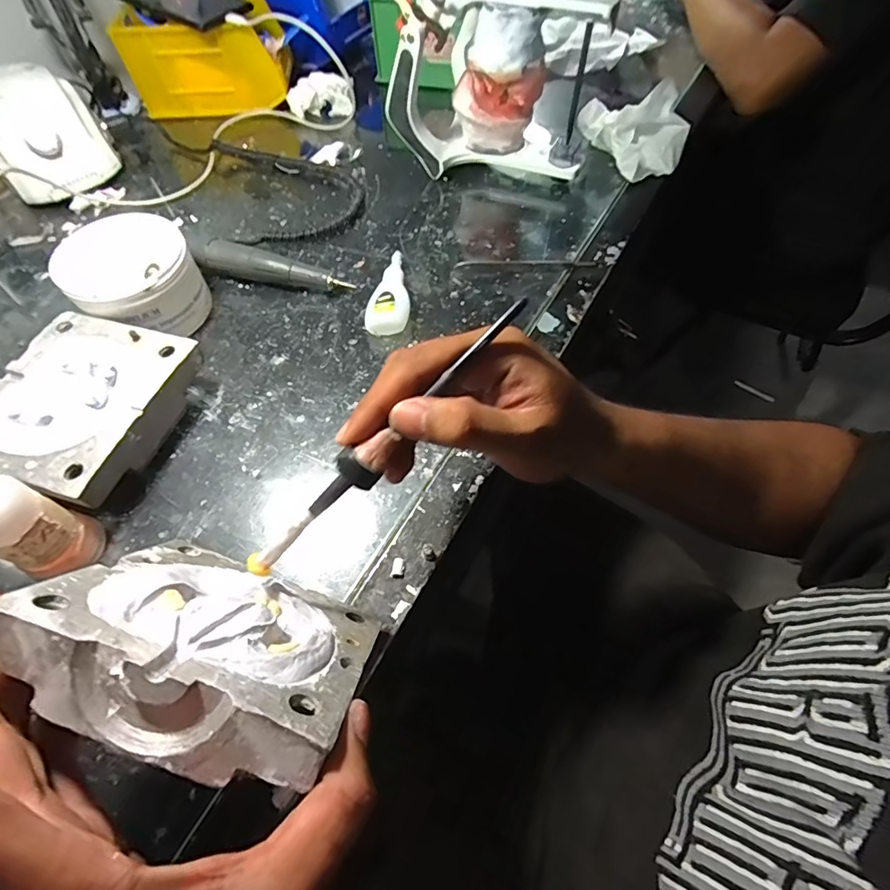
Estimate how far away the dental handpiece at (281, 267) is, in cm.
41.7
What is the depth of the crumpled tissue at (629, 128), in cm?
49.6
